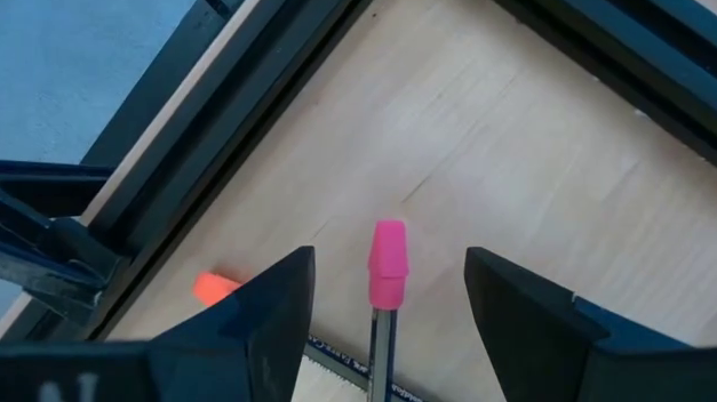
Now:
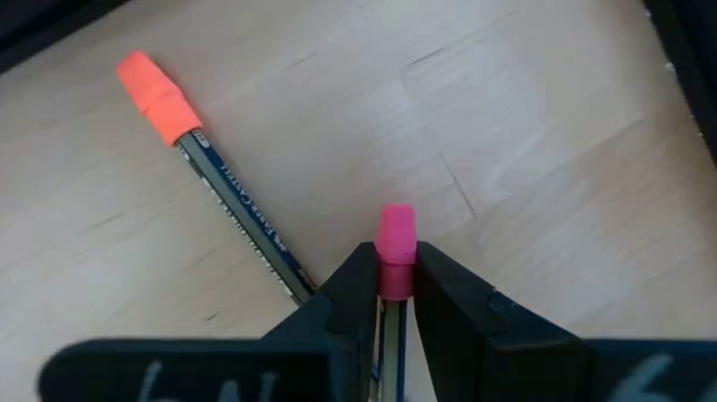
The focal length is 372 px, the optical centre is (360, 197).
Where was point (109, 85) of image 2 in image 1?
[194, 295]
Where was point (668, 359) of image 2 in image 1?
on the gripper
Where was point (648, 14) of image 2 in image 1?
[596, 78]
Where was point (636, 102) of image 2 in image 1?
[620, 153]
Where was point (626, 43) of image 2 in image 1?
[586, 109]
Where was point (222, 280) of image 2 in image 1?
out of view
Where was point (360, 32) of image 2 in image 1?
[356, 191]
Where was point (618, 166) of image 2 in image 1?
[629, 215]
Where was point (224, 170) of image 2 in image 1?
hidden
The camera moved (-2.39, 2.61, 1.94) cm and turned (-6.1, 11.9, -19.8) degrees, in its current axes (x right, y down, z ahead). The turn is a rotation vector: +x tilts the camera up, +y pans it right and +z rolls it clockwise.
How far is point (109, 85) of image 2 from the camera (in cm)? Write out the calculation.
Same point in image 1: (194, 295)
Lens distortion: small
With the camera's turn undone = (194, 295) rotated by (6.1, -11.9, 19.8) degrees = (74, 181)
Disparity in y = 181 - 85 = 96 px
Pixels from centre = 181 - 197 = -16 px
Depth = (focal length * move down - pixels from centre * move ahead) / disparity = (372 * 2.61 - (-16) * 1.94) / 96 = (970.92 - (-31.04)) / 96 = 1001.96 / 96 = 10.4 cm
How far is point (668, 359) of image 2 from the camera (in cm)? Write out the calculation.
Same point in image 1: it moves with the camera, so can't triangulate
Depth by eye ≈ 3.4 cm
